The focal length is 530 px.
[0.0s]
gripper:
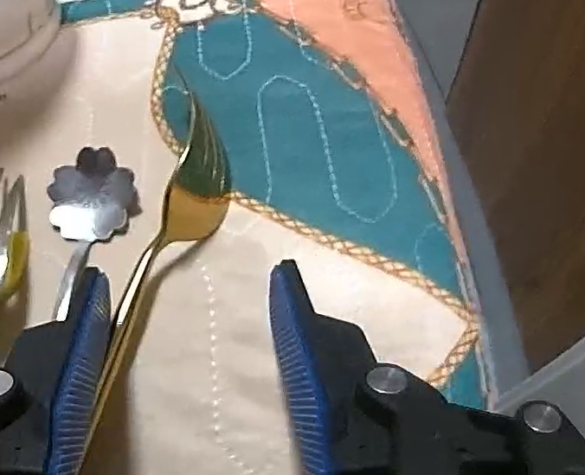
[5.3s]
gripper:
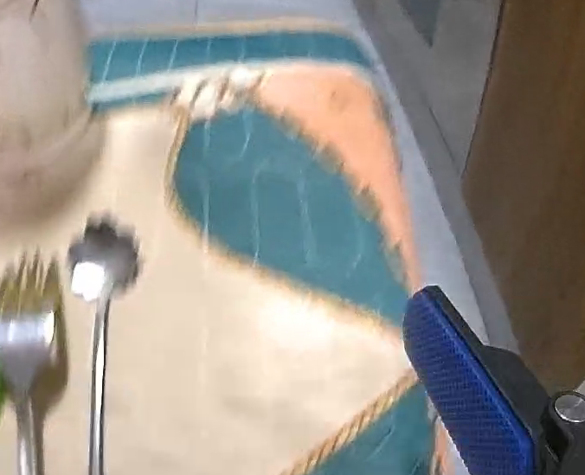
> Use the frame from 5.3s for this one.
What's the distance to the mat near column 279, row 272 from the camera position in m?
0.189m.
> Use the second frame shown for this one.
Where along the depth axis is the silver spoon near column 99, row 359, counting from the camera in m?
0.164m.
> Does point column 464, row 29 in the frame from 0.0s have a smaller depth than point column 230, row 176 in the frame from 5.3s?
No.
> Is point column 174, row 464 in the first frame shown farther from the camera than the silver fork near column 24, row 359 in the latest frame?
No.
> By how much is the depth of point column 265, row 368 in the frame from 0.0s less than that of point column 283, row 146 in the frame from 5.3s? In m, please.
0.102m.
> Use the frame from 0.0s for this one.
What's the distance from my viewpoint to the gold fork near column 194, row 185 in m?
0.141m.
